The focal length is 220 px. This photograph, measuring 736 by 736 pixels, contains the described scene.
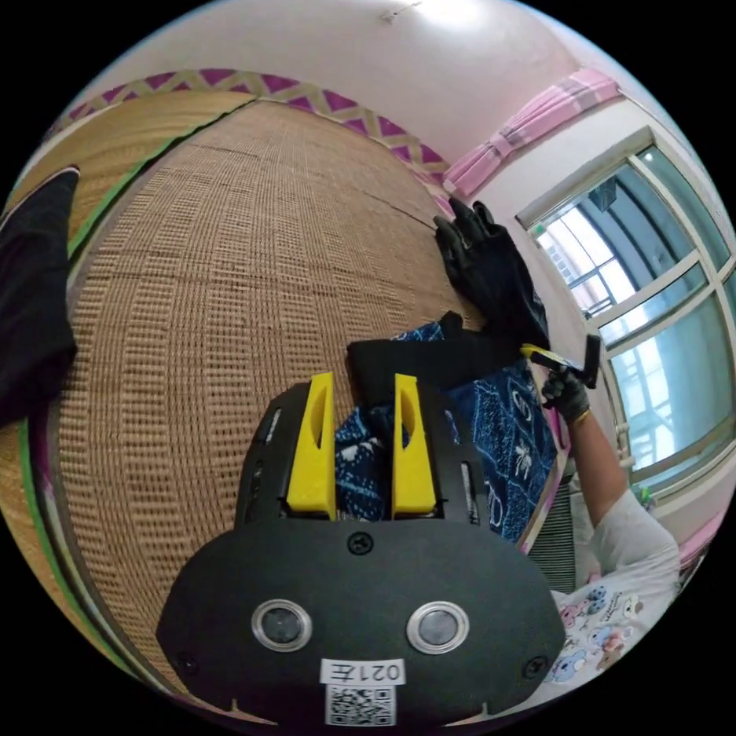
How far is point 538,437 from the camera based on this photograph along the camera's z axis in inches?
13.88

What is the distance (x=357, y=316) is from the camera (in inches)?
7.82

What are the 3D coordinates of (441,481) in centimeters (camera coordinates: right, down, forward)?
(2.5, 3.8, 6.6)

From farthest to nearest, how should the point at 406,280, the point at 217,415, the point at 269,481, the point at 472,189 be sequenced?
the point at 472,189
the point at 406,280
the point at 217,415
the point at 269,481

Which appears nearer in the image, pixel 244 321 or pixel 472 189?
pixel 244 321

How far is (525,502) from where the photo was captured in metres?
0.245

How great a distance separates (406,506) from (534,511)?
44.0 centimetres

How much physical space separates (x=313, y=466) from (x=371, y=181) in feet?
1.834

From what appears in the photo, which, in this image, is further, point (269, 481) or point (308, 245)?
point (308, 245)

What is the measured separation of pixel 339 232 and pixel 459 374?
8.66 inches

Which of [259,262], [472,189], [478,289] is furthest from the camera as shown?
[472,189]

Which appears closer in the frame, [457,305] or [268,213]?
[268,213]

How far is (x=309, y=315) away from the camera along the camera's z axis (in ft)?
0.554

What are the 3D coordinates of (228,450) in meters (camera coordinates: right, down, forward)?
(-0.078, 0.045, 0.103)

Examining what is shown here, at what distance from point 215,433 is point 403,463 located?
4.01 inches

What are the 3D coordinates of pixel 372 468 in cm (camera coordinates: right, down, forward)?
(0.3, 6.7, 13.9)

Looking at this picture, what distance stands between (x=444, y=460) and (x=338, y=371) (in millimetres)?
110

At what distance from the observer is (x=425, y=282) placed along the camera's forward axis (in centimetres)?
30.9

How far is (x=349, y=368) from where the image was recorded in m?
0.173

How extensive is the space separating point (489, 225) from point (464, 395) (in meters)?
0.294

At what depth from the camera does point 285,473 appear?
6.7cm

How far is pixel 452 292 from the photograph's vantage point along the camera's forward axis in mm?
356

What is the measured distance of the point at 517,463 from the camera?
26.0 centimetres
